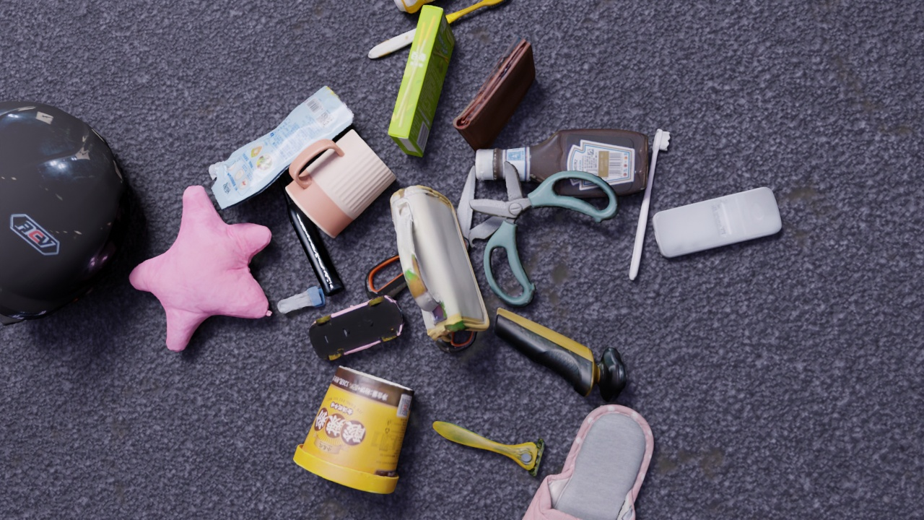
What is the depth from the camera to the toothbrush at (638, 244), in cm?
77.0
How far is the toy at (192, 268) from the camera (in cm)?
81.1
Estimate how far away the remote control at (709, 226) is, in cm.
75.5
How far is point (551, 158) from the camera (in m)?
0.747
